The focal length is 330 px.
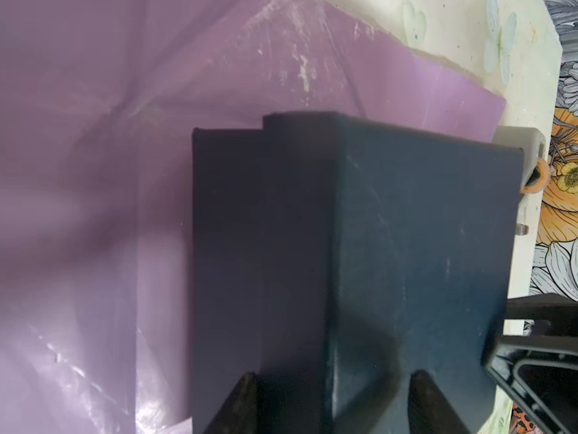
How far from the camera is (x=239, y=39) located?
0.146 m

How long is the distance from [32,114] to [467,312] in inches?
6.25

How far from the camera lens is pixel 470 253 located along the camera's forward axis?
11.6cm

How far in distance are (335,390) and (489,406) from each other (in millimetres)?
132

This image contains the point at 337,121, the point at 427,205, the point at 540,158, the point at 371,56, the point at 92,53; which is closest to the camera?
the point at 337,121

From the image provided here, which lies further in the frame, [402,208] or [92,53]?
[92,53]

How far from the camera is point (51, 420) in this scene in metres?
0.125

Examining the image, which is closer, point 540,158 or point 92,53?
point 92,53

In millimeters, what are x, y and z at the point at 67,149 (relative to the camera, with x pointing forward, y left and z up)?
(116, 69, 20)

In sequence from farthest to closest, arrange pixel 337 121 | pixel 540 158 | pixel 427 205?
pixel 540 158, pixel 427 205, pixel 337 121

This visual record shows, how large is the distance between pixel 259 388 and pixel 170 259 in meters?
0.070

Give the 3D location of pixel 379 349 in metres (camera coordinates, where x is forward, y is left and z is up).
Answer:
(0.084, -0.024, -0.032)

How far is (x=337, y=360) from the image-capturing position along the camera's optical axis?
0.241 feet

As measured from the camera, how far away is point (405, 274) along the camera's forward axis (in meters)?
0.088

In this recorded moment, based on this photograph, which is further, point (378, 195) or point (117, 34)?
point (117, 34)

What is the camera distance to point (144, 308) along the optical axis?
0.455 ft

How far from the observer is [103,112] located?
0.121 metres

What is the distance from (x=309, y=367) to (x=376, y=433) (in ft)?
0.105

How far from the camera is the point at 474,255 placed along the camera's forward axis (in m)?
0.119

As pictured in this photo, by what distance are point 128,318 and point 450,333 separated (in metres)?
0.120

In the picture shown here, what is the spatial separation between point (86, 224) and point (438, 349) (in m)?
0.125

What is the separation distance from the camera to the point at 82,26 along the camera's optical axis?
0.373 ft

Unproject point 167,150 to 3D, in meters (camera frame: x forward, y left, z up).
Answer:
(0.135, 0.046, 0.024)
